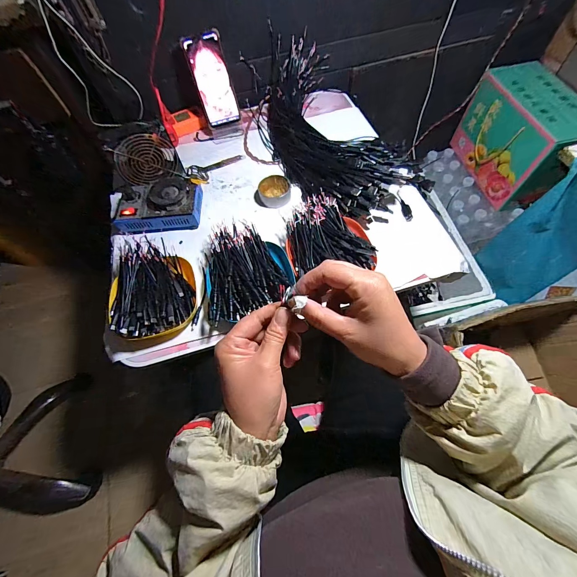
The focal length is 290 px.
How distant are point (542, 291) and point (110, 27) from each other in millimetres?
1079

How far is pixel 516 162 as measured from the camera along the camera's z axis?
0.773 meters

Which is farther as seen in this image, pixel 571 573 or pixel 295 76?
pixel 295 76

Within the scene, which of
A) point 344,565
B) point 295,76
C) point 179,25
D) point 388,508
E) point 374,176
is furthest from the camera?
point 295,76

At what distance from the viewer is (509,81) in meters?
0.741

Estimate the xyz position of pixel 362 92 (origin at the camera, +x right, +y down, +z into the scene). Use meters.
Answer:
(0.197, -0.519, 0.763)

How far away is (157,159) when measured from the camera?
0.574 metres

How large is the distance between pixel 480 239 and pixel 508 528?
853mm

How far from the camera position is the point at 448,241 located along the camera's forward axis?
1.672 feet

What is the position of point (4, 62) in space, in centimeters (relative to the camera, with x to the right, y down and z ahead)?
(-54.6, -43.4, 55.3)

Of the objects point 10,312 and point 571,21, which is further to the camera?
point 10,312

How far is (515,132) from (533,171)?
4.42 inches

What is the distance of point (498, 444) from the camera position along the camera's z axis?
236 millimetres

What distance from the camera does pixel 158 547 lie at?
242mm

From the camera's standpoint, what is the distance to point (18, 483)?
759 mm

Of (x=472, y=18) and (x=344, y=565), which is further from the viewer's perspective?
(x=472, y=18)

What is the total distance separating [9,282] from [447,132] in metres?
1.610

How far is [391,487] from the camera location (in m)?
0.253

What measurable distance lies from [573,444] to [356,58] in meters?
0.832

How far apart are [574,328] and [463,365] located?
1.700 ft

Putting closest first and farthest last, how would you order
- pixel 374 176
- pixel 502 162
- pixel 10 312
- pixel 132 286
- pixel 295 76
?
1. pixel 132 286
2. pixel 374 176
3. pixel 295 76
4. pixel 502 162
5. pixel 10 312

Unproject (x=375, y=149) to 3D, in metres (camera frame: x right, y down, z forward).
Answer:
(0.174, -0.278, 0.575)

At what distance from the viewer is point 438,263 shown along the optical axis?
49.3 centimetres
